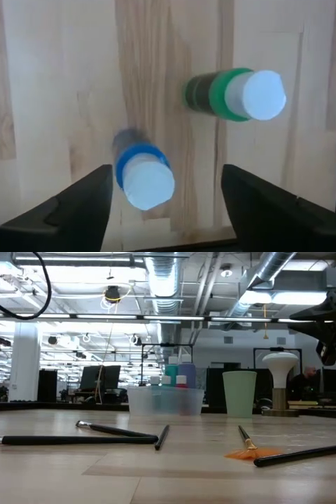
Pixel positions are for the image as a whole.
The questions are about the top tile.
**Question:** How far are the gripper fingertips from the green bottle at 234,95? (in mm) No need to be exact.
**Answer:** about 66 millimeters

**Question:** Which direction and how far sideways to align the fingertips with the white cap at 141,169? (in mm) No need to be exact.
**Answer:** left 14 millimeters

**Question:** What is the projected distance from the fingertips to the white cap at 141,169 along the approach direction? (in mm) No need to be exact.
**Answer:** about 22 millimeters

